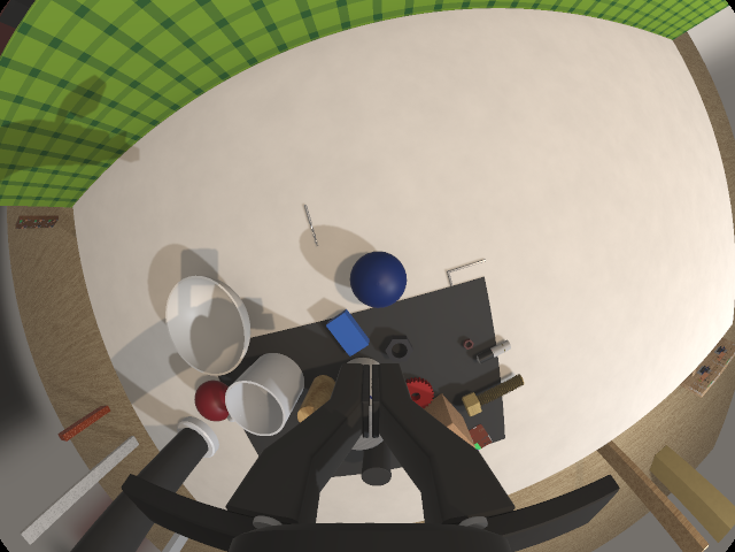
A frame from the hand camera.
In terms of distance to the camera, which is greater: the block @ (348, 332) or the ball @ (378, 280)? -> the block
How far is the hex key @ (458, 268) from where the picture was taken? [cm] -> 35.3 centimeters
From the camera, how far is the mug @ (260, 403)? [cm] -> 36.5 centimeters
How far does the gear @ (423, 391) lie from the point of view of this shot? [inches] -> 14.4 inches
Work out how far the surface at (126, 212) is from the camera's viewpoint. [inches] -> 14.7 inches
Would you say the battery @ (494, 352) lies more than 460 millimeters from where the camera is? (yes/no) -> no
